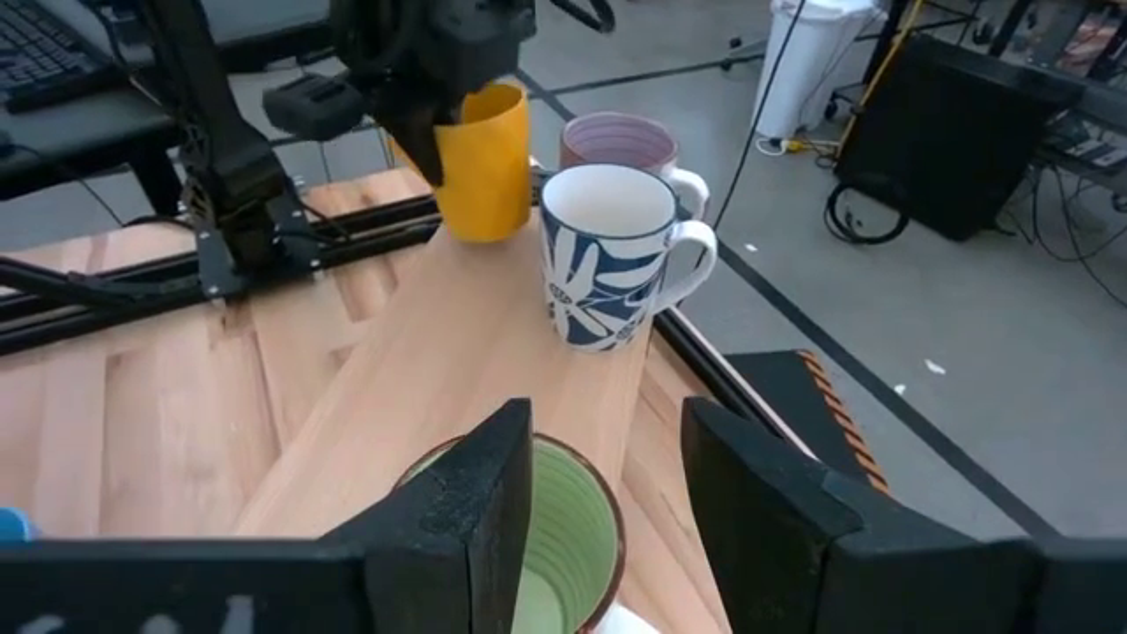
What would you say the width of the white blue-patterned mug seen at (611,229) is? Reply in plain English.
The real-world width of the white blue-patterned mug seen at (611,229) is close to 0.108 meters.

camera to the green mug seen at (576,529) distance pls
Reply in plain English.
The green mug seen at (576,529) sits 0.232 meters from the camera.

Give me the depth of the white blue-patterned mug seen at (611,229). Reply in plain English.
From where the picture was taken, the white blue-patterned mug seen at (611,229) is about 0.335 meters away.

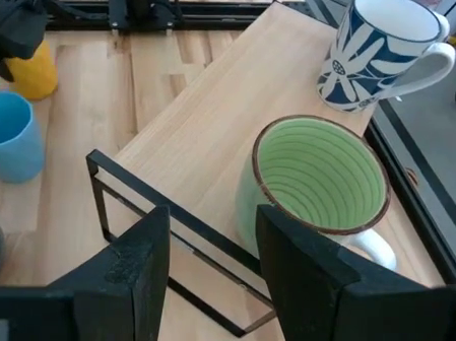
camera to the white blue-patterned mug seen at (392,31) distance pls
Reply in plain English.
The white blue-patterned mug seen at (392,31) sits 0.304 meters from the camera.

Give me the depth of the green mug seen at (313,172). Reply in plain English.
From where the picture was taken, the green mug seen at (313,172) is about 0.254 meters away.

